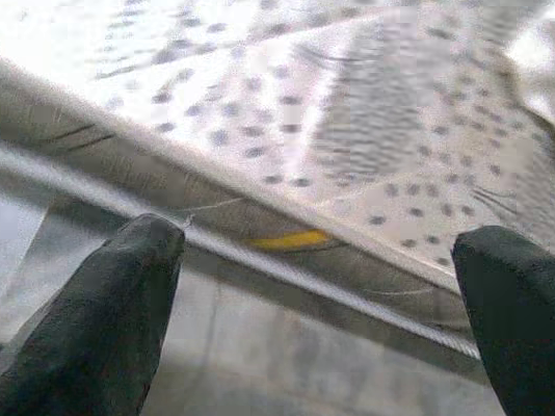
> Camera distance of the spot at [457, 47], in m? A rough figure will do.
0.27 m
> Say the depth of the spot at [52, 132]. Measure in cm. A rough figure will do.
22 cm
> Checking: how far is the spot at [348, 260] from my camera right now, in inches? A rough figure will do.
10 in
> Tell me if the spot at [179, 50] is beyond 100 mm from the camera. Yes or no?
yes
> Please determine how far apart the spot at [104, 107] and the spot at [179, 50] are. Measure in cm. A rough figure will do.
5 cm
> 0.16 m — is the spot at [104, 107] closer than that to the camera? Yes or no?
no
